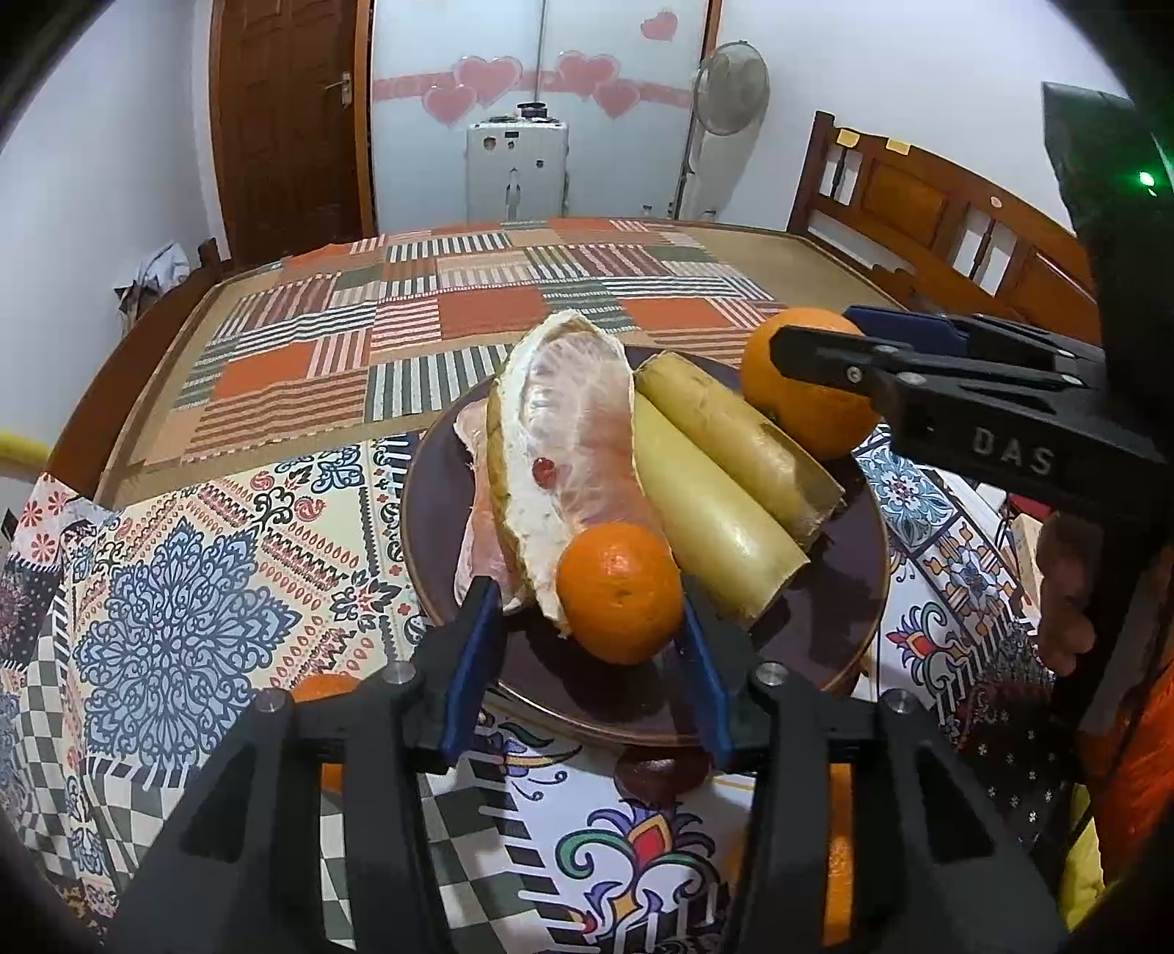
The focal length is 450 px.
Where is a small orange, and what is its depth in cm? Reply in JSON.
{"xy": [618, 591], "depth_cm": 9.3}
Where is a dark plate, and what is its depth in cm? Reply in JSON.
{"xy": [866, 588], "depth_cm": 14.3}
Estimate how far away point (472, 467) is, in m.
0.176
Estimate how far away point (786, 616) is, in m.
0.145
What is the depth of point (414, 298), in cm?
71.3
